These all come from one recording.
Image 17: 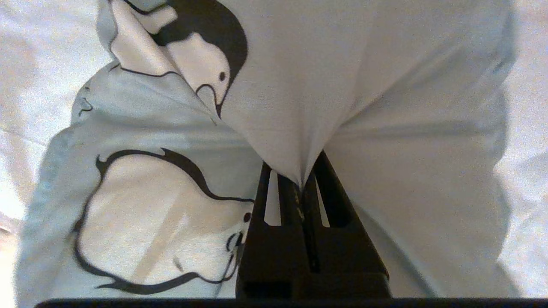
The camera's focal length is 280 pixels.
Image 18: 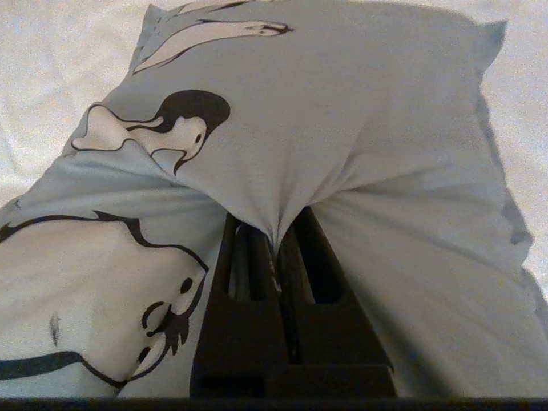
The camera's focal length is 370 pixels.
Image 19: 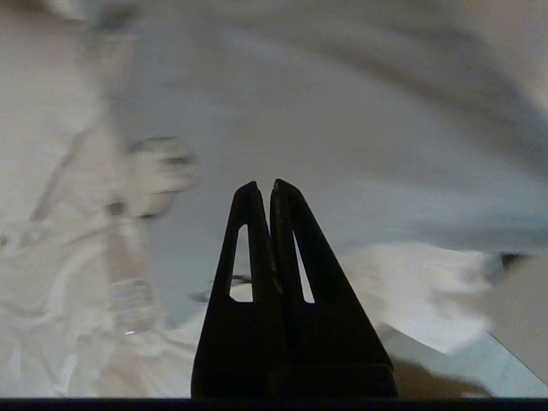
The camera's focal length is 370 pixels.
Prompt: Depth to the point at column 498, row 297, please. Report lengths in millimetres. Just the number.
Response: 446

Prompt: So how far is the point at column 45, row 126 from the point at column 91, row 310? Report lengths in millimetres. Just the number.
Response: 366

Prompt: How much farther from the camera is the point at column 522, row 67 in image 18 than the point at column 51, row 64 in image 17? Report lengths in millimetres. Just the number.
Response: 161

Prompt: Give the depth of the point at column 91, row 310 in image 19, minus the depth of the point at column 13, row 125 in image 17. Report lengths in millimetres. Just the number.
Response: 364

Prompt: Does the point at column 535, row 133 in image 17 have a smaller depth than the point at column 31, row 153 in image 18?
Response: yes

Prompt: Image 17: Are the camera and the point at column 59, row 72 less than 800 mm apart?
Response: yes

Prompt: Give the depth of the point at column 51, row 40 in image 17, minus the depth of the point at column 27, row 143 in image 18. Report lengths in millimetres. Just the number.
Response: -165

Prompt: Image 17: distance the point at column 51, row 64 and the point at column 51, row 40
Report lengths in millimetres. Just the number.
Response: 31

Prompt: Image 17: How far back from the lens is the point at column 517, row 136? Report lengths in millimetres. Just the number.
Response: 298

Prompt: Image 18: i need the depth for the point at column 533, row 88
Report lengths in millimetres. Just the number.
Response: 497

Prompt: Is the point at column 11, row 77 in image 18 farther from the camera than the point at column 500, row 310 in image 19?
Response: yes

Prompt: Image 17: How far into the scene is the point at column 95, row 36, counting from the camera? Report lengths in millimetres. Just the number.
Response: 339

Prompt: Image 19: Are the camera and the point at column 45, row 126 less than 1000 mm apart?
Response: yes

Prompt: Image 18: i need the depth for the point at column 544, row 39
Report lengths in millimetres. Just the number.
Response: 513

